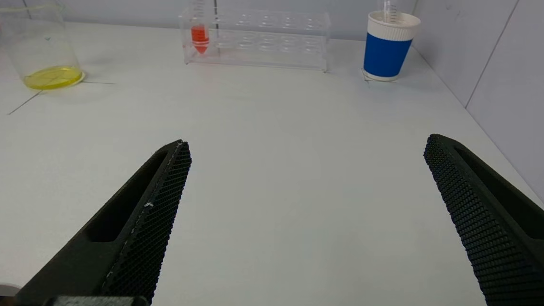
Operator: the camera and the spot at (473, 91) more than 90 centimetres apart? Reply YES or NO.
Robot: NO
